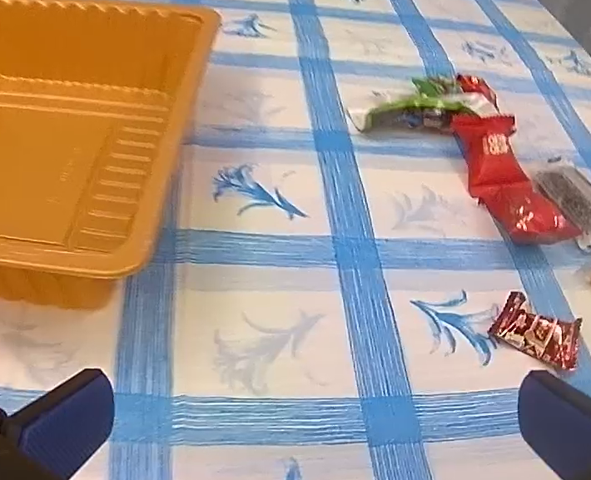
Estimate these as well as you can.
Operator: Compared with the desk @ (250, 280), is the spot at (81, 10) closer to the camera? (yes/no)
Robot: No
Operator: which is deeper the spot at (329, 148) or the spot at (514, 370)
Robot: That's the spot at (329, 148).
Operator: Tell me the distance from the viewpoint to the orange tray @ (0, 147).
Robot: Around 39.7 centimeters.
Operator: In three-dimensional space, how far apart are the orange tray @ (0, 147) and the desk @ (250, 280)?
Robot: ~20.7 centimeters
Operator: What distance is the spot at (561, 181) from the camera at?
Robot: Looks like 42.4 centimeters.
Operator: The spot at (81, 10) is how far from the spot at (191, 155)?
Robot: Around 14.8 centimeters, point to point.
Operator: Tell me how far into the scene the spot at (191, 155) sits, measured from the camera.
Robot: 41.9 centimeters or so.
